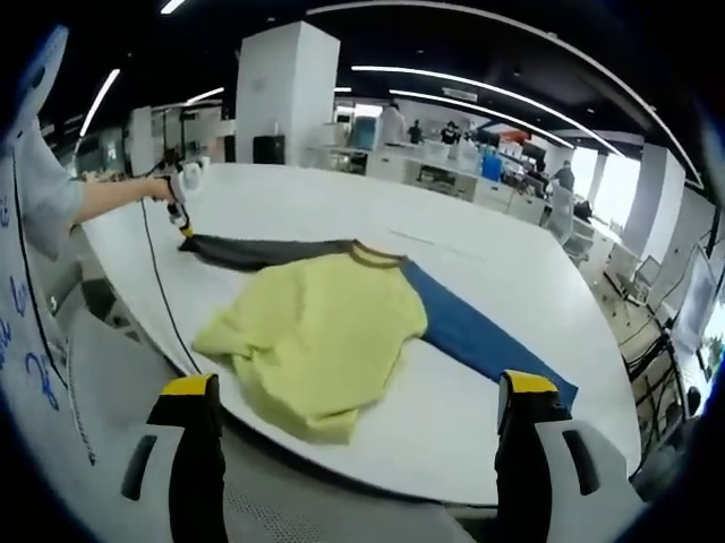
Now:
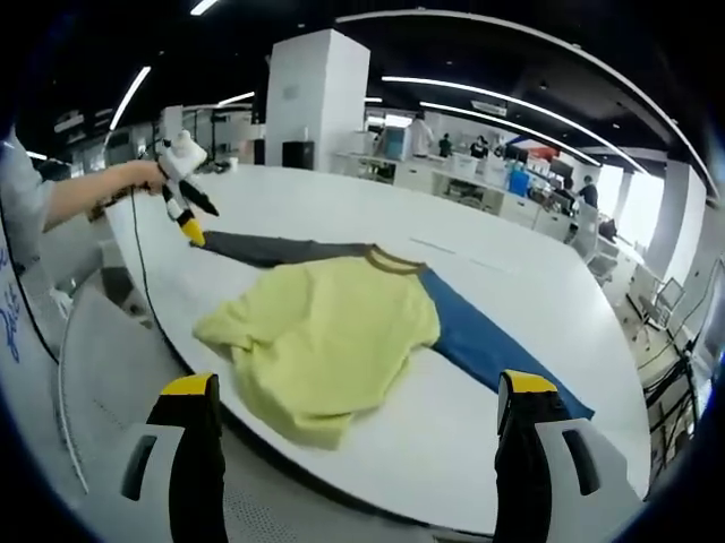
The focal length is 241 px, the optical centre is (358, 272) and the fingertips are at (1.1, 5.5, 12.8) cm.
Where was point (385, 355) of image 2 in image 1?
[380, 350]
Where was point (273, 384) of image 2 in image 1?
[280, 389]
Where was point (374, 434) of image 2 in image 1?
[378, 426]
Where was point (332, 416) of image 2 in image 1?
[339, 413]
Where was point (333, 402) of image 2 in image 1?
[338, 399]
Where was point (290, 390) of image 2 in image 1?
[297, 394]
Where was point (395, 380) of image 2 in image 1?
[392, 373]
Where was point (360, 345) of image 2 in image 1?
[355, 342]
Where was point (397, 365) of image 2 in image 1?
[392, 359]
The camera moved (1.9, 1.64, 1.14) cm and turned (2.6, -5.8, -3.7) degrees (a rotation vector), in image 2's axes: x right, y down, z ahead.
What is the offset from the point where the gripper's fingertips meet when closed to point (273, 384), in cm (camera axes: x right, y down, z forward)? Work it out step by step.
In image 1: (280, 389)
Lens distortion: large, but it has little effect on this depth
With the camera's turn undone = (280, 389) rotated by (-2.6, 5.8, 3.7) degrees = (297, 395)
Shift in x = 297 − 273 = 24 px
Pixels from centre = 297 − 358 = -61 px
Depth = (focal length × move right − pixels from centre × move ahead) ÷ shift = (241 × 1.9 − (-61) × 1.14) ÷ 24 = (457.9 − (-69.54)) ÷ 24 = 527.44 ÷ 24 = 22.0 cm
Right of the camera ≈ -8.8 cm
Down from the camera ≈ 11.6 cm
From the fingertips = (right, down, depth) − fingertips = (-8.8, 11.6, 22.0) − (1.1, 5.5, 12.8) = (-9.9, 6.1, 9.2) cm
If I closed now, would that point be between the fingertips? no
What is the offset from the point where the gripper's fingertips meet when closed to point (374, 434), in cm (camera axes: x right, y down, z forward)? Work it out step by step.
In image 1: (378, 426)
Lens distortion: large, but it has little effect on this depth
With the camera's turn undone = (378, 426) rotated by (-2.6, 5.8, 3.7) degrees = (393, 446)
Shift in x = 393 − 374 = 19 px
Pixels from centre = 393 − 358 = 35 px
Depth = (focal length × move right − pixels from centre × move ahead) ÷ shift = (241 × 1.9 − 35 × 1.14) ÷ 19 = (457.9 − 39.9) ÷ 19 = 418 ÷ 19 = 22.0 cm
Right of the camera ≈ 1.7 cm
Down from the camera ≈ 17.9 cm
From the fingertips = (right, down, depth) − fingertips = (1.7, 17.9, 22.0) − (1.1, 5.5, 12.8) = (0.6, 12.4, 9.2) cm
If I closed now, would that point be between the fingertips? no
